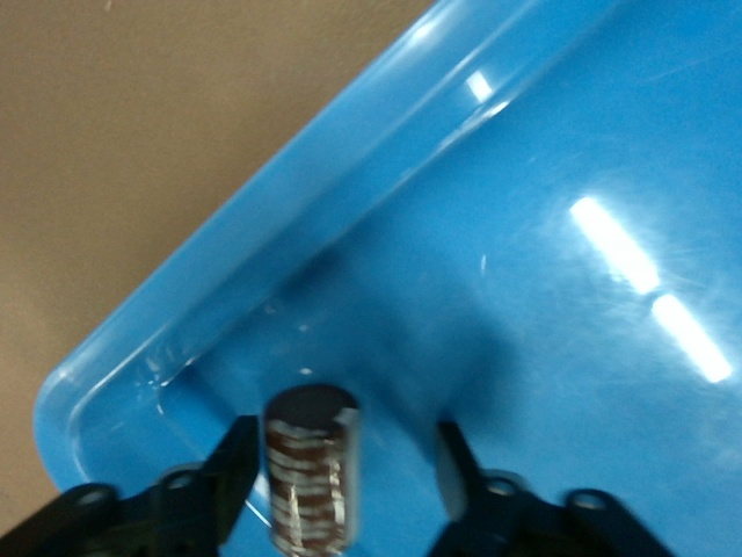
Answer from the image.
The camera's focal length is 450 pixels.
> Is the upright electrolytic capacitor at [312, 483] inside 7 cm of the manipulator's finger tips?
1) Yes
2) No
1) Yes
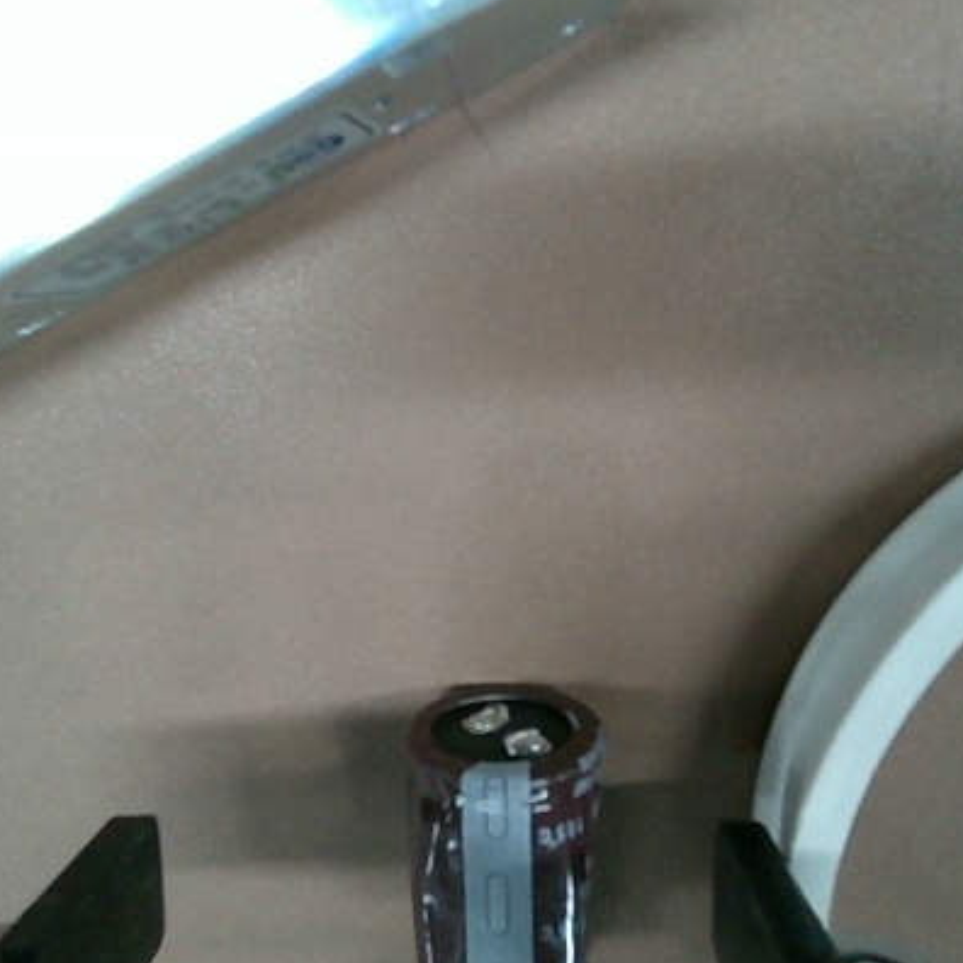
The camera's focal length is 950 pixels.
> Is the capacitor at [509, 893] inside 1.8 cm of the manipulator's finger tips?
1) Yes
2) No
2) No
